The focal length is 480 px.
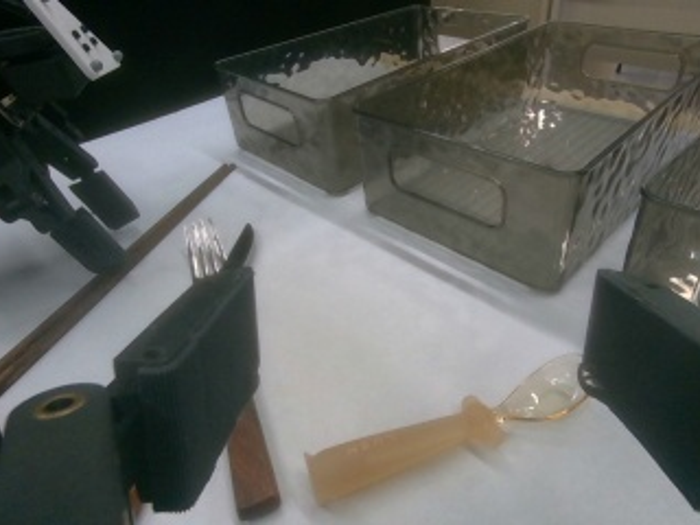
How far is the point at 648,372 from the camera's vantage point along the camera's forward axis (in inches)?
3.06

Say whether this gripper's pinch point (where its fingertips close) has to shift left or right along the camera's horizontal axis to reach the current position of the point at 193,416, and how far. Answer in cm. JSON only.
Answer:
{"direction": "left", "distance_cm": 3.8}

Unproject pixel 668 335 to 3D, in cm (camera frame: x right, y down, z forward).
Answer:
(5.1, 1.2, 7.3)

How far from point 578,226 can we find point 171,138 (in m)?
0.41

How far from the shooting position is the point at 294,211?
0.36 metres

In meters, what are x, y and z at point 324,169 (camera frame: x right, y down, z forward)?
(-0.018, -0.070, 0.359)

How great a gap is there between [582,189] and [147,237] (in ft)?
0.95

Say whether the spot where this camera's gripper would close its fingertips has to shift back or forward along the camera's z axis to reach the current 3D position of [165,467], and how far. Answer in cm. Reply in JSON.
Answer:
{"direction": "back", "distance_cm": 4.4}

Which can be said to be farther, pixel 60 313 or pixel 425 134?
pixel 60 313

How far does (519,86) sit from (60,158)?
38.1cm

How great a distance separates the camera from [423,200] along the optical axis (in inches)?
11.52

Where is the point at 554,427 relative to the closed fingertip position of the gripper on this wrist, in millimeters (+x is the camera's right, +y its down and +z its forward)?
(72, 64, 86)

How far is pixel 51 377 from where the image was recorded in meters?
0.26

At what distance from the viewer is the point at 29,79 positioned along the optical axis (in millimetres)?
256

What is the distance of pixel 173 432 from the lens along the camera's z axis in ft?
0.22

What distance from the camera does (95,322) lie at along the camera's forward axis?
0.29 meters

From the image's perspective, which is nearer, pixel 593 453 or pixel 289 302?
pixel 593 453

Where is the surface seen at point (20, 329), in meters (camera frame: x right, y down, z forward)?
(-0.194, 0.039, 0.291)

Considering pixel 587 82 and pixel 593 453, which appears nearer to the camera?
pixel 593 453

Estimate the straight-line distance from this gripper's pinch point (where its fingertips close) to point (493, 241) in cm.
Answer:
16.8

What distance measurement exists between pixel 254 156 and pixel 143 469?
39.8 cm

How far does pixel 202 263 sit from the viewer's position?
32.1 cm

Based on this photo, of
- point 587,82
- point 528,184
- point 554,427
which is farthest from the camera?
point 587,82

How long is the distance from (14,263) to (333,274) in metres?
0.23

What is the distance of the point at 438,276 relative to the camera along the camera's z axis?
11.13 inches

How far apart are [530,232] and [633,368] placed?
0.17 meters

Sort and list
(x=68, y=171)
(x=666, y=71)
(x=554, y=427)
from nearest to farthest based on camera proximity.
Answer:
1. (x=554, y=427)
2. (x=68, y=171)
3. (x=666, y=71)
